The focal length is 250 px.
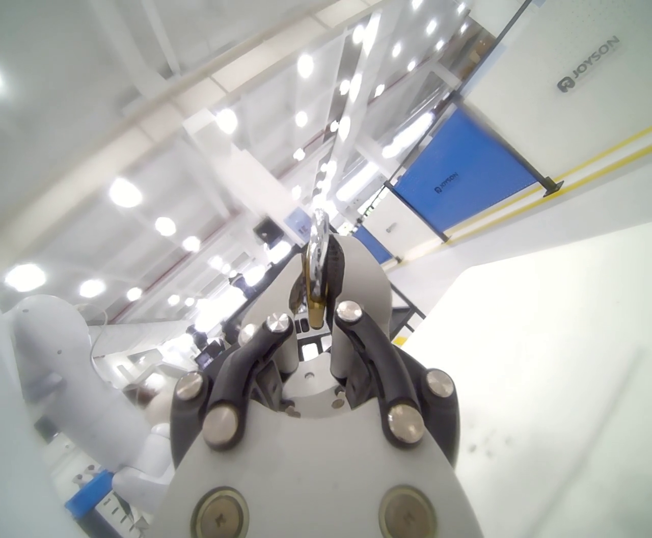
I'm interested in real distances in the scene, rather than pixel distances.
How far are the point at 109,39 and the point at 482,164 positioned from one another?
3.572 m

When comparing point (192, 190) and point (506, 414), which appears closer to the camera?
point (506, 414)

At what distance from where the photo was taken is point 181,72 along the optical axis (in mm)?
2616

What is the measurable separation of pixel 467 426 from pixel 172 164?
161.17 inches

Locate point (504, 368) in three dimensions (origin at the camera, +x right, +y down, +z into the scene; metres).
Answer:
(0.266, 0.163, 0.350)

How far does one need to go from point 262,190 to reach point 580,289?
3.567 metres

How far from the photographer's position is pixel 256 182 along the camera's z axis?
3475mm

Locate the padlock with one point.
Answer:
(317, 300)

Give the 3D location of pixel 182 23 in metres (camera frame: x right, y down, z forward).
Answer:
(-1.431, -2.353, 2.250)

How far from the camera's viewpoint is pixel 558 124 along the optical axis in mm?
1588

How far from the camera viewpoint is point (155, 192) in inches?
136.50

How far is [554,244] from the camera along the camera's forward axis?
4.699 feet

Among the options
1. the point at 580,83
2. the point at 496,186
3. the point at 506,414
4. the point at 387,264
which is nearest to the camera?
the point at 506,414

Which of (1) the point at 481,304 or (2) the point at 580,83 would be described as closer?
(1) the point at 481,304

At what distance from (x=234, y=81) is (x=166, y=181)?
69.15 inches

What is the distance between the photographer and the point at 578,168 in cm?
168.9

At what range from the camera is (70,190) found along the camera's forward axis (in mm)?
2238

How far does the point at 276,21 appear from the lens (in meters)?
2.887
